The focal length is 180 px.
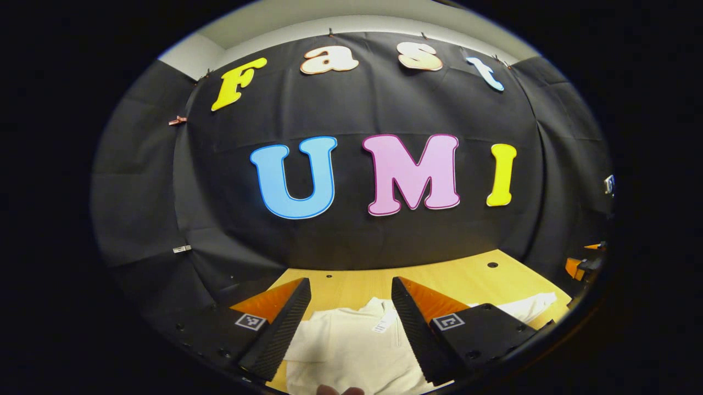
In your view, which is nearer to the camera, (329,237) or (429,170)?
(429,170)

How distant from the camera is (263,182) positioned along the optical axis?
0.592 meters

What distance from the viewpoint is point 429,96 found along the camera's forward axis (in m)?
0.489

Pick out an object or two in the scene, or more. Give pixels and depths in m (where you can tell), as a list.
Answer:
- table [456, 277]: 0.541 m
- garment [351, 343]

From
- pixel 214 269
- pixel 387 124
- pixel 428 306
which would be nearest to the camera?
pixel 428 306

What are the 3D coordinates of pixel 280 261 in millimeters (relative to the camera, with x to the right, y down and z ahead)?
(-335, 324, 744)

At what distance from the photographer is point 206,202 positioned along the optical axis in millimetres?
627

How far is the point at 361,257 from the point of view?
0.692m

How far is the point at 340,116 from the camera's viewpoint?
1.754 feet

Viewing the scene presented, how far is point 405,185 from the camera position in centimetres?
57.4

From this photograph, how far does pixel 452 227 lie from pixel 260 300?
2.306 ft

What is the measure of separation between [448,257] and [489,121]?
26.94 inches

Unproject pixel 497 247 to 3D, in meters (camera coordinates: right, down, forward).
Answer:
(0.733, 0.264, 0.628)

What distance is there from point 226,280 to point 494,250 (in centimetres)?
133.8

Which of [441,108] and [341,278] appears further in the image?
[341,278]

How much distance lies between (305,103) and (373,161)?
343 mm

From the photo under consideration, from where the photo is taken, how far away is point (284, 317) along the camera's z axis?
77 mm

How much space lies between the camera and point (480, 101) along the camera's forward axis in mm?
449
